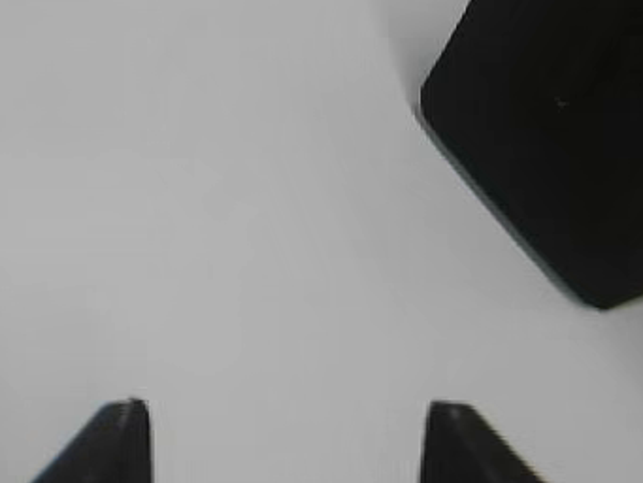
Distance of the surface at x=48, y=265 from camera < 20 in?

yes

Please report the distance between the lens and the surface at x=404, y=431. [inches]

13.6

What's the camera's distance to the surface at x=151, y=10? [inches]

18.4

